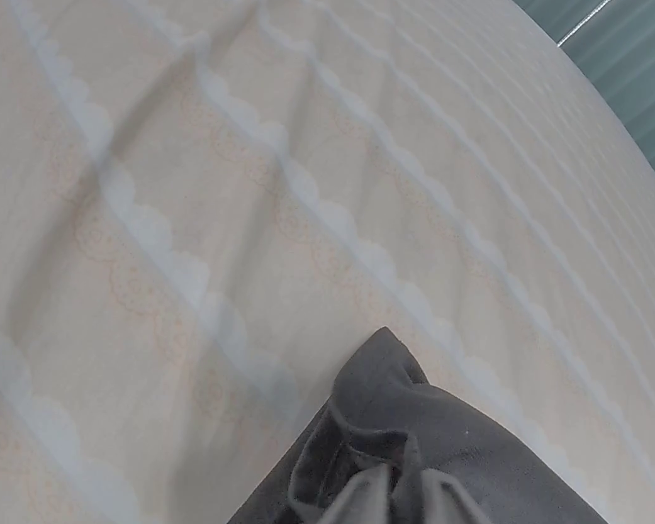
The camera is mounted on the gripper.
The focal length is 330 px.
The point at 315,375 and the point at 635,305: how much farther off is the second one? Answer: That's about 13.1 centimetres.
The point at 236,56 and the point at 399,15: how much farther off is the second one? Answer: That's about 12.8 centimetres.
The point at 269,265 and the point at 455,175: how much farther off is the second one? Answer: That's about 7.6 centimetres.
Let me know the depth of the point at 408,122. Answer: The point at 408,122 sits about 22.7 centimetres away.
